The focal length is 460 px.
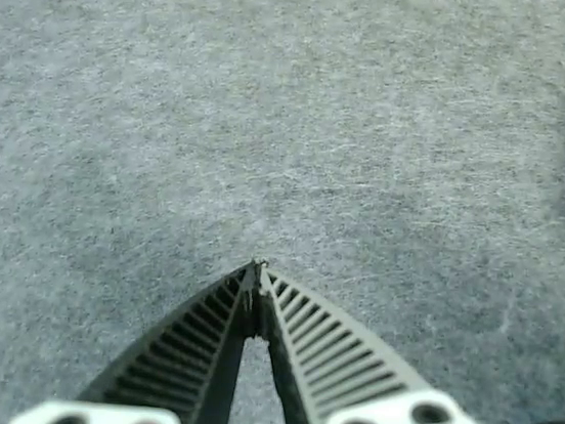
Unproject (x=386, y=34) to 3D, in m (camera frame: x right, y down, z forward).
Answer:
(0.063, -0.108, 0.280)

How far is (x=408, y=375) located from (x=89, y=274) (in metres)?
0.170

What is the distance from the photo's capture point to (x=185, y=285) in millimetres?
208

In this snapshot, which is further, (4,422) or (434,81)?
(434,81)

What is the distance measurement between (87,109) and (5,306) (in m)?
0.118

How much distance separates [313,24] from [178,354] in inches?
9.79

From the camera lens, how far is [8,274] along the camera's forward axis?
0.715 feet

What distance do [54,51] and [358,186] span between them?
216 mm

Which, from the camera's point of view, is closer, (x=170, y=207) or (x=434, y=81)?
(x=170, y=207)

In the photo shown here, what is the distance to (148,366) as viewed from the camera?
0.092 meters

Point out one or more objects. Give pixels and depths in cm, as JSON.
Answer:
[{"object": "bare grey felt tabletop", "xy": [266, 99], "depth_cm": 26.1}]

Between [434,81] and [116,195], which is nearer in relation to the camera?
[116,195]

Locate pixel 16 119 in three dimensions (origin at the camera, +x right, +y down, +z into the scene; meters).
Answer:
(-0.154, -0.054, 0.268)

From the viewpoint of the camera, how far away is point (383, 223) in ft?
0.706

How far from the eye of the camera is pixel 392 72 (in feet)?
0.866

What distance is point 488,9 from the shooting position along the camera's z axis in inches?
11.19

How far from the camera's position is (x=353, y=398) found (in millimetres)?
82

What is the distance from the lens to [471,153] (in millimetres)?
232
